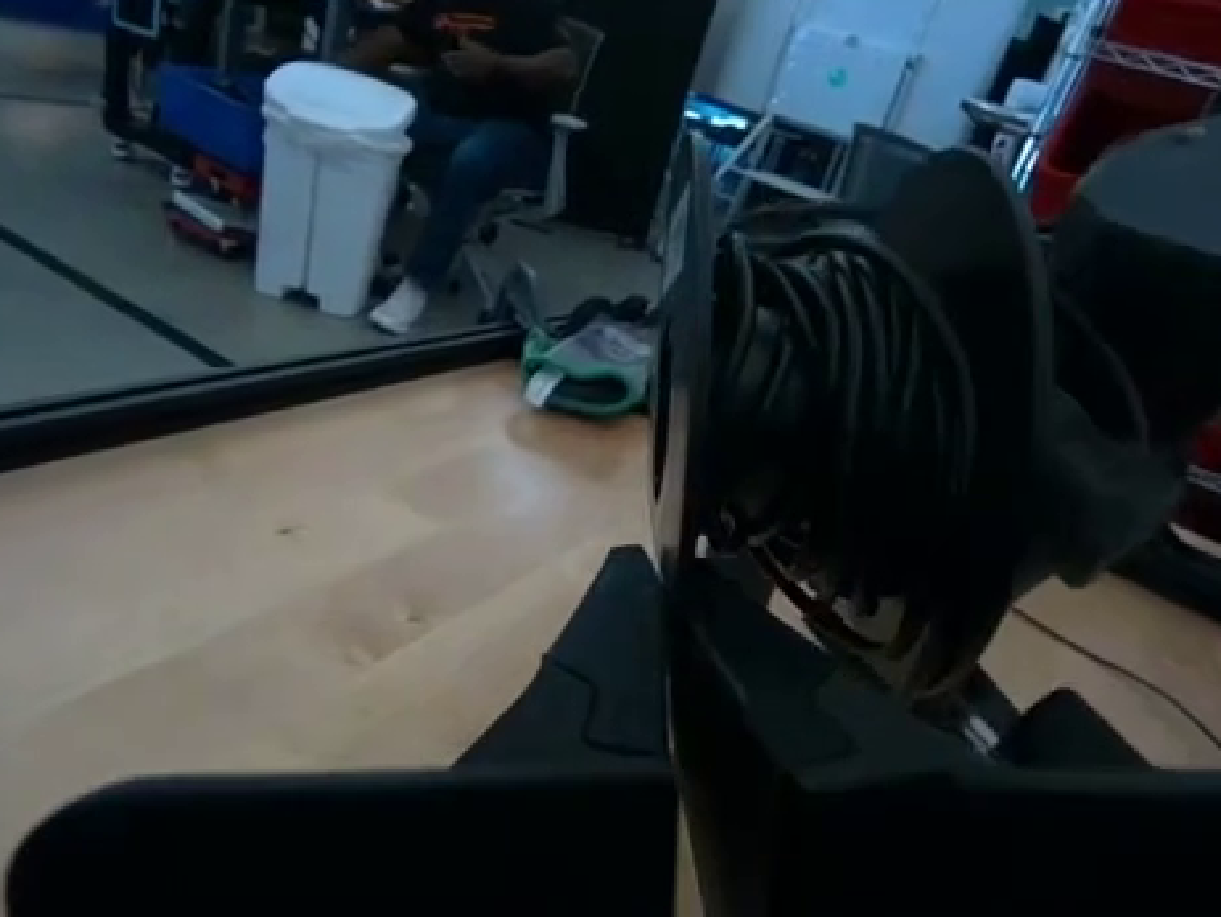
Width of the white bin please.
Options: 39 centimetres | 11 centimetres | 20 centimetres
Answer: 39 centimetres
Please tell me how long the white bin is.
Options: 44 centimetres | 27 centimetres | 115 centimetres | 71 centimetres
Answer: 71 centimetres
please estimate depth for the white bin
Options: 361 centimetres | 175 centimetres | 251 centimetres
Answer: 251 centimetres
